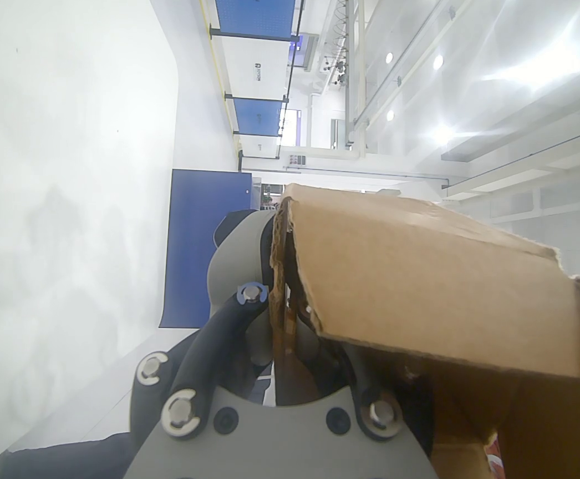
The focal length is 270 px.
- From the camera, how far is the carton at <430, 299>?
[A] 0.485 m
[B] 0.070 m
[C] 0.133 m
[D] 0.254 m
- [B]
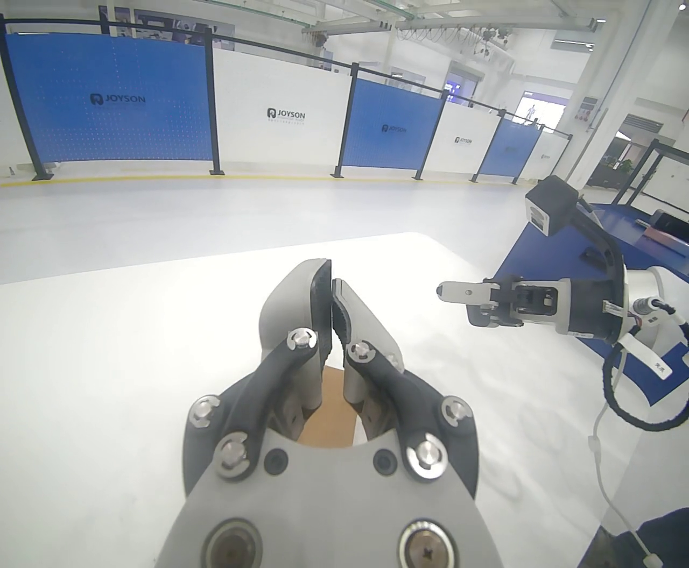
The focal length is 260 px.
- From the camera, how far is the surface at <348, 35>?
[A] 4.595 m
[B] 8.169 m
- [A]
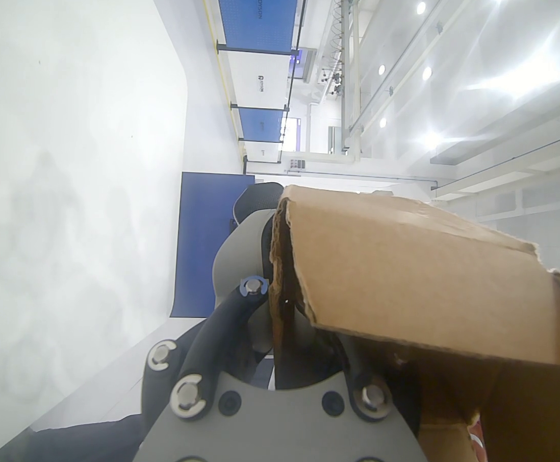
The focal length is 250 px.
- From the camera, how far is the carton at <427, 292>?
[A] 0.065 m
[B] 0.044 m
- [A]
